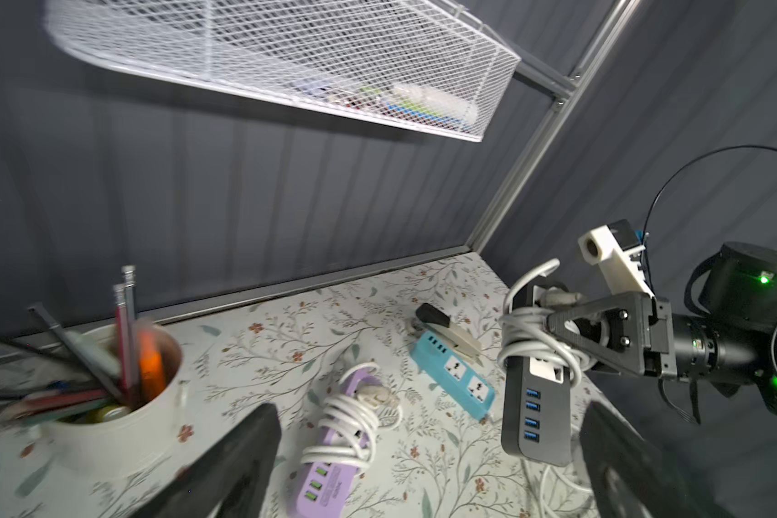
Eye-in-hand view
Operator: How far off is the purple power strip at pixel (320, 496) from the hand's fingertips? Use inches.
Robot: 12.3 in
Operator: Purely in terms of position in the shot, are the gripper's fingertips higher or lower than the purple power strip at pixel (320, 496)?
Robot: higher
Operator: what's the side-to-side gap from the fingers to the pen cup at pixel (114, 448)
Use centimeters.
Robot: left 27.5 cm
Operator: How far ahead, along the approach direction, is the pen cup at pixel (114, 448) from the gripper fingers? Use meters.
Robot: 0.102 m
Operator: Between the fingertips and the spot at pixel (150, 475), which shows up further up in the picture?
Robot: the fingertips
